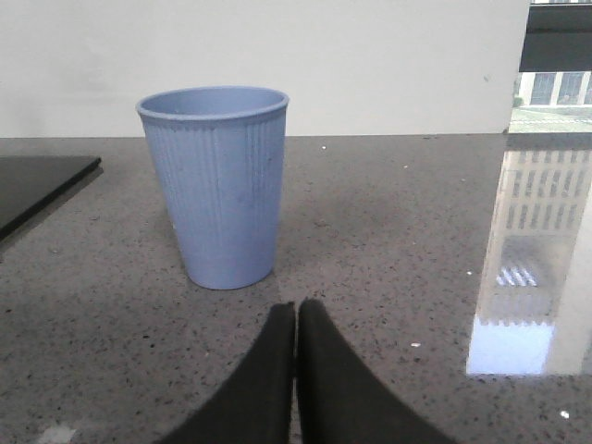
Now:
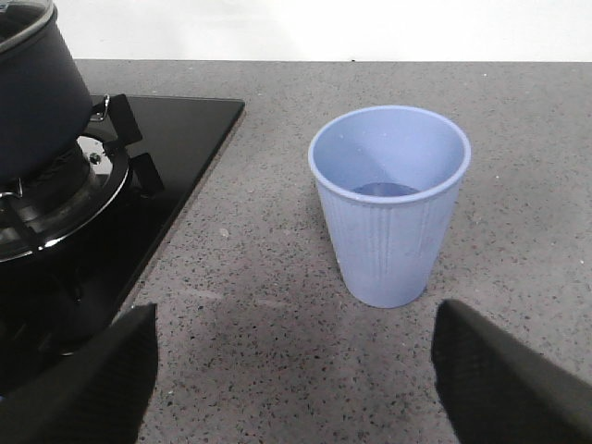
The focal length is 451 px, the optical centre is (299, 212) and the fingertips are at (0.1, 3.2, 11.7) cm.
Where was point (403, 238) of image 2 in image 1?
[232, 174]
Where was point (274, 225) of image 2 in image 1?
[115, 240]
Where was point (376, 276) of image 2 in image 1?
[213, 235]
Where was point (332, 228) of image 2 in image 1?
[162, 183]
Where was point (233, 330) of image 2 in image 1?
[45, 325]
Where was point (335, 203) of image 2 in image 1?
[160, 137]
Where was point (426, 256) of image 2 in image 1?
[262, 210]
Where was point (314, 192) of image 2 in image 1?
[165, 214]
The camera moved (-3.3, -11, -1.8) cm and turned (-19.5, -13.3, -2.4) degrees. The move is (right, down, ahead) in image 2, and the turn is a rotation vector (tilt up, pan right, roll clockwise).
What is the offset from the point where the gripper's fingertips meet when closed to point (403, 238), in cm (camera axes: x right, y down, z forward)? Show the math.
In image 1: (232, 174)
Lens distortion: small
Without the rotation = (232, 174) rotated by (19.5, 13.3, 2.4) degrees = (342, 8)
Disparity in y = 8 - 238 = -230 px
Pixels from centre = 8 - 212 = -204 px
Depth = (focal length * move down - pixels from centre * move ahead) / disparity = (451 * (-11) - (-204) * (-1.8)) / (-230) = (-4961 - 367.2) / (-230) = -5328.2 / (-230) = 23.2 cm
Right of the camera = (x - centre x) * depth / focal length = (403 - 299) * 23.2 / 451 = 5.3 cm
Down from the camera = (y - centre y) * depth / focal length = (238 - 212) * 23.2 / 451 = 1.3 cm
Offset = (right, down, depth) - fingertips = (5.3, 1.3, 23.2) - (0.1, 3.2, 11.7) = (5.2, -1.9, 11.5) cm
Between the fingers? no
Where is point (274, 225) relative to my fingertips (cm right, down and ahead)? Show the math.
In image 1: (115, 240)
Lens distortion: small
Without the rotation = (115, 240) rotated by (19.5, 13.3, 2.4) degrees = (227, 80)
Disparity in y = 80 - 225 = -145 px
Pixels from centre = 80 - 212 = -132 px
Depth = (focal length * move down - pixels from centre * move ahead) / disparity = (451 * (-11) - (-132) * (-1.8)) / (-145) = (-4961 - 237.6) / (-145) = -5198.6 / (-145) = 35.9 cm
Right of the camera = (x - centre x) * depth / focal length = (274 - 299) * 35.9 / 451 = -2.0 cm
Down from the camera = (y - centre y) * depth / focal length = (225 - 212) * 35.9 / 451 = 1.0 cm
Offset = (right, down, depth) - fingertips = (-2.0, 1.0, 35.9) - (0.1, 3.2, 11.7) = (-2.1, -2.2, 24.2) cm
Between the fingers? no
